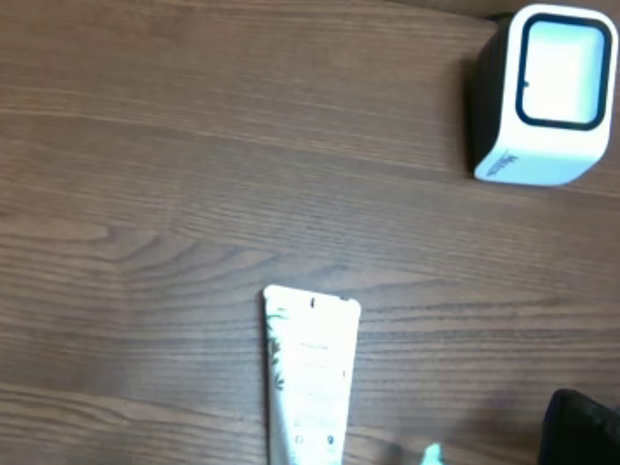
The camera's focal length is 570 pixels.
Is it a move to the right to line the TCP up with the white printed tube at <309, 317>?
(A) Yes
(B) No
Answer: A
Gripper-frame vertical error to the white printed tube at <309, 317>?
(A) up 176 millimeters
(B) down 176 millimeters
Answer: B
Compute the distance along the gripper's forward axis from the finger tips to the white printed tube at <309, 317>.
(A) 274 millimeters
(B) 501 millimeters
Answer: A
